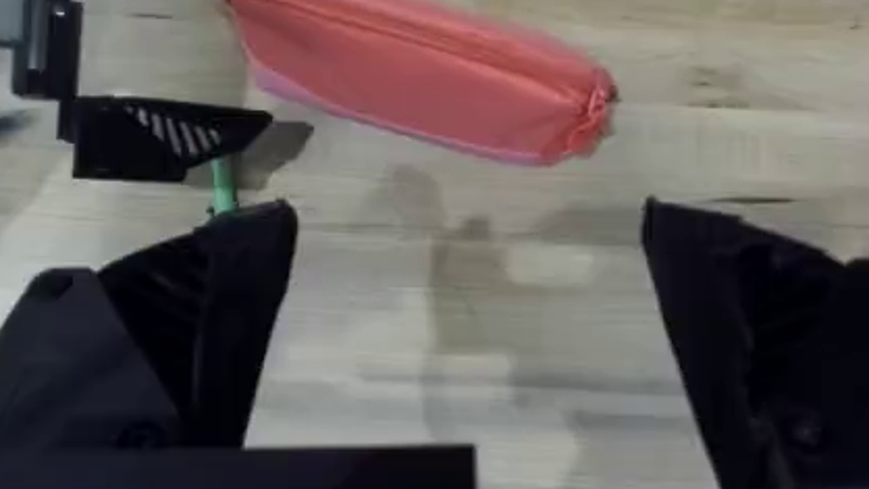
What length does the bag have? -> 21.3 cm
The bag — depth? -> 40.8 cm
